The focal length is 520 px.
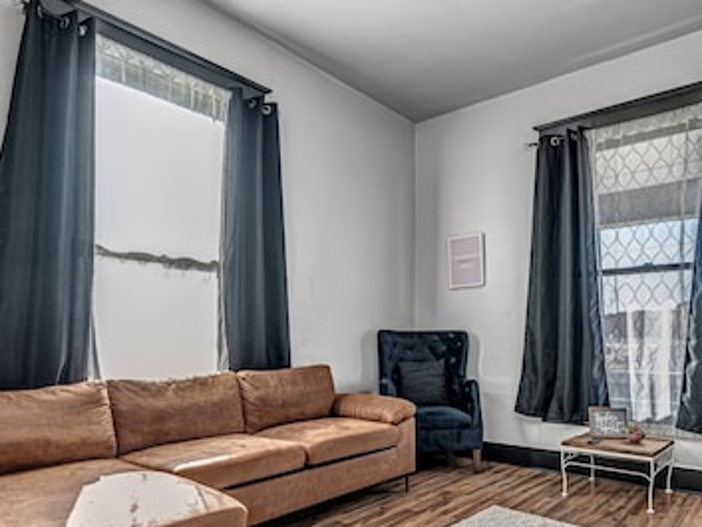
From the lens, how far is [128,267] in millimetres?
3105

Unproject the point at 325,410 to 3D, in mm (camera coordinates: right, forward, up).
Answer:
(-158, 3592, -1036)

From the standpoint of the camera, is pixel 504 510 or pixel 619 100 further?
pixel 619 100

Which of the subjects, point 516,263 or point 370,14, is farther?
point 516,263

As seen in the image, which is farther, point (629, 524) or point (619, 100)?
point (619, 100)

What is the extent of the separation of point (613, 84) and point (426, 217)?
191cm

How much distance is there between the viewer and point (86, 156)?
2.90 metres

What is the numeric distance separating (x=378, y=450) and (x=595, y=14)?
3096 millimetres

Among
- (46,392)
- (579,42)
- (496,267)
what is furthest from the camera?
(496,267)

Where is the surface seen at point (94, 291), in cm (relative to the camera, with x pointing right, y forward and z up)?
(-132, 295, -17)

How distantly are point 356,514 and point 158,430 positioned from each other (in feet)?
3.92

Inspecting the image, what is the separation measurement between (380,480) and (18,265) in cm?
221

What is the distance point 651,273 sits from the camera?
11.4 ft

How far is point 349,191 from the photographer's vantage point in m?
4.47

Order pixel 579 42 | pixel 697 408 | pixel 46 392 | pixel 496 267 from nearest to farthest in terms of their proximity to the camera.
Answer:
pixel 46 392 < pixel 697 408 < pixel 579 42 < pixel 496 267

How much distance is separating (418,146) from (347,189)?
113 cm

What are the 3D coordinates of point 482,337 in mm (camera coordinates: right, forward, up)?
(1171, 4421, -654)

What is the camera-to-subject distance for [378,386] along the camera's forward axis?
4.33m

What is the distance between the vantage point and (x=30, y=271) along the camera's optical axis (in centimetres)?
265

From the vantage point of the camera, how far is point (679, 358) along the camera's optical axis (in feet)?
10.7

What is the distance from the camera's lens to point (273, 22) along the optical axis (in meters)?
3.74

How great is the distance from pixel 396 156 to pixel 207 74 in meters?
1.97

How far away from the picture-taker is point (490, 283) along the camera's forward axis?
4.42 meters
